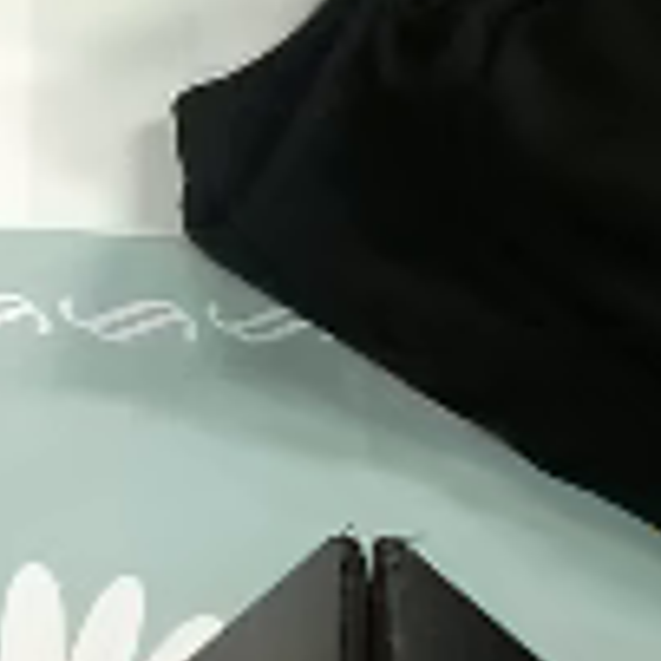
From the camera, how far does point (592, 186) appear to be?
0.41 meters

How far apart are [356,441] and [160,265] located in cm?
6.4

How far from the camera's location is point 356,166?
1.244 feet

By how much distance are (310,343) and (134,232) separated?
0.05m

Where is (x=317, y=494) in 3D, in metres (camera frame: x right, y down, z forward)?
(-0.003, 0.039, 0.371)

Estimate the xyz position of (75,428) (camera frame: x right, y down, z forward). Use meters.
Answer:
(-0.055, 0.021, 0.344)

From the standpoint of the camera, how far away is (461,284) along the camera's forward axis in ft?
1.28

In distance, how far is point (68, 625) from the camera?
1.113 ft

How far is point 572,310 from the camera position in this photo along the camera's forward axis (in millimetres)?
405

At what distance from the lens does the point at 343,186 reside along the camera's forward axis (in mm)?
377

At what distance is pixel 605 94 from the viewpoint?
0.41 m

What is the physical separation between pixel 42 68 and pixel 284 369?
3.44 inches

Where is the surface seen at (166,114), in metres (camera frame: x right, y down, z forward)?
(-0.037, -0.049, 0.361)

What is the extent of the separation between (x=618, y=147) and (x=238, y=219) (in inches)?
4.33

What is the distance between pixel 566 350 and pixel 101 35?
0.466 feet

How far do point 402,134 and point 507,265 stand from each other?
4.3cm

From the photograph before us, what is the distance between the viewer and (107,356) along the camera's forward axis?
1.145ft

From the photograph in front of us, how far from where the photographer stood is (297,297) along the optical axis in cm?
37.2
